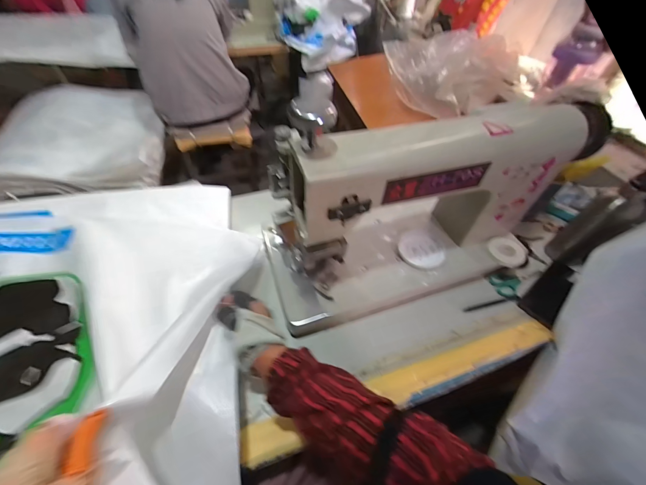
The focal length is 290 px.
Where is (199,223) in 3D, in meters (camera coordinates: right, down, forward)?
(-0.266, -0.041, 0.617)

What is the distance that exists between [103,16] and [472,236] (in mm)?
2089

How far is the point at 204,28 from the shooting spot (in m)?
1.08

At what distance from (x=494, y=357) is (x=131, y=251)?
68.4cm

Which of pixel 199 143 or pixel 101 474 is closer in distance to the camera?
pixel 101 474

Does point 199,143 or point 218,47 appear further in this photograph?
point 199,143

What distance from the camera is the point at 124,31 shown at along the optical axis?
3.819ft

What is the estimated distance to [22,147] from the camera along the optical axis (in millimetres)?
1041

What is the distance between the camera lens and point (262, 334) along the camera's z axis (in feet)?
1.32

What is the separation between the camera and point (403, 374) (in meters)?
0.47

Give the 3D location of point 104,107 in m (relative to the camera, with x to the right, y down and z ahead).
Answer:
(-0.992, -0.613, 1.296)

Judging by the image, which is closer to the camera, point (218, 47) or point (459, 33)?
point (459, 33)

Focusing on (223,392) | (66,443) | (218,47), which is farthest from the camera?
(218,47)

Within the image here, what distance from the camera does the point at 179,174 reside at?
5.134ft

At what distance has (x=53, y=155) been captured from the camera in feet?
3.42

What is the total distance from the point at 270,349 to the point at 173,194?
1.587 ft

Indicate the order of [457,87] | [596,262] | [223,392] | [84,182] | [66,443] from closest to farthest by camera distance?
[66,443]
[223,392]
[596,262]
[457,87]
[84,182]

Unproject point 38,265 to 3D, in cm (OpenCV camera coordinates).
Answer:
(-52.4, 4.2, 52.7)

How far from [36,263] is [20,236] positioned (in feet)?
0.33

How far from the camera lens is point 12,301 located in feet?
1.57

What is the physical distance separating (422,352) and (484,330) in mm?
129

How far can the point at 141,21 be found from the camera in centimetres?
105.0

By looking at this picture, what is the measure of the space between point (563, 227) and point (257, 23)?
1751 millimetres
